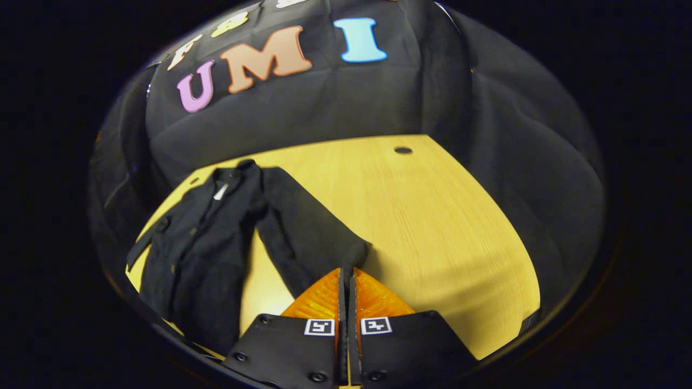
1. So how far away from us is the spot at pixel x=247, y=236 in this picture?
29.5 centimeters
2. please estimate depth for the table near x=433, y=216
28.7 centimeters
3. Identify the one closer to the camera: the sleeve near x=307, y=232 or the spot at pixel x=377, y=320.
the spot at pixel x=377, y=320
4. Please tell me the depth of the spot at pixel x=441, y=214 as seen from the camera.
28.8 centimeters
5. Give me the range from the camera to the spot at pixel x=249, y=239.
29.2 centimeters
